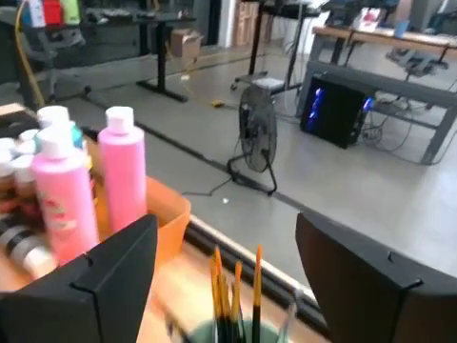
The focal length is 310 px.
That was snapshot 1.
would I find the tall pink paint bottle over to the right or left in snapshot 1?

Left

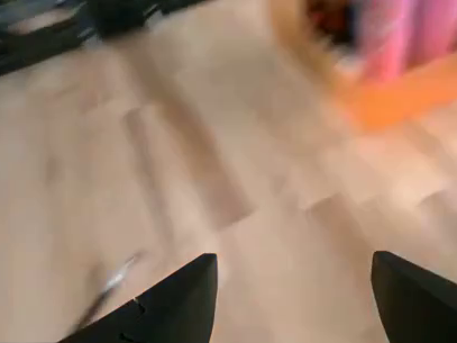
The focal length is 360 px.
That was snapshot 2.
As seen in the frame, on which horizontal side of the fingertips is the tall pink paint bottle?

Right

